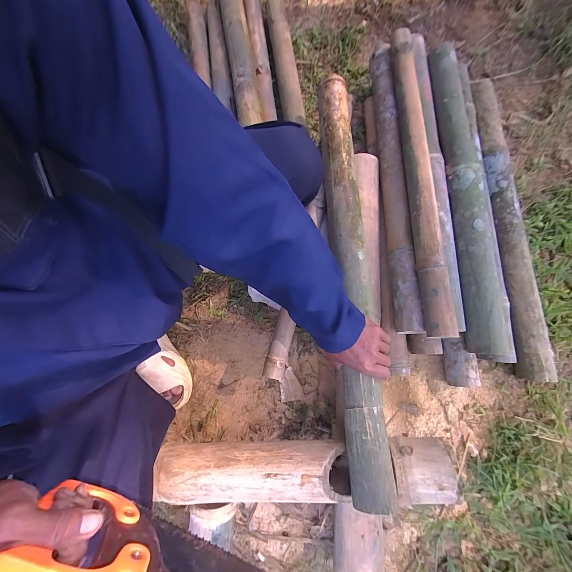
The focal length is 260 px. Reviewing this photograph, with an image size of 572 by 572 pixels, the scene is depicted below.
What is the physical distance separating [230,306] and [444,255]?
1.527 feet

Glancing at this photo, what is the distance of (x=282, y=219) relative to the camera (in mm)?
273

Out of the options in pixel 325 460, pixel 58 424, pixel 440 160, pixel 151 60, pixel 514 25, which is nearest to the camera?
pixel 151 60

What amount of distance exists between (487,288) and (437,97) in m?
0.445

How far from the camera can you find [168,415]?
0.548m

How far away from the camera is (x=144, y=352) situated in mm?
436

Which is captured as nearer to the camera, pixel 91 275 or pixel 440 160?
pixel 91 275

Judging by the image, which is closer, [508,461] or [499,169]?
[508,461]

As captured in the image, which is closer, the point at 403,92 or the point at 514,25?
the point at 403,92

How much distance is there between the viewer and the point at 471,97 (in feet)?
1.965

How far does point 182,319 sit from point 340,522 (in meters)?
0.525

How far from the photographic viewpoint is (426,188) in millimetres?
492

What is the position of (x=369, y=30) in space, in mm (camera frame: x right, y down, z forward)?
(242, -742, 768)

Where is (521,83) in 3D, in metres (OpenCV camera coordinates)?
(0.594, -0.510, 0.667)

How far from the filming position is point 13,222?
0.571 feet

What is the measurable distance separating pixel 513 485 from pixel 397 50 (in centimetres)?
92.9

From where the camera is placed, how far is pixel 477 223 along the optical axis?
504 millimetres

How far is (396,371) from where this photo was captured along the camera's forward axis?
531mm

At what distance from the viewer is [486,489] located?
1.689ft

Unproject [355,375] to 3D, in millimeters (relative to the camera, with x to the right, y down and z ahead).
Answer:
(116, 148, 439)

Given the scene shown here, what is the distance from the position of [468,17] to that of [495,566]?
1254 mm

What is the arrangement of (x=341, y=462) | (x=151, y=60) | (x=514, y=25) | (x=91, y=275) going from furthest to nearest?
1. (x=514, y=25)
2. (x=341, y=462)
3. (x=91, y=275)
4. (x=151, y=60)

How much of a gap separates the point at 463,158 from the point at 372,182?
0.176 meters
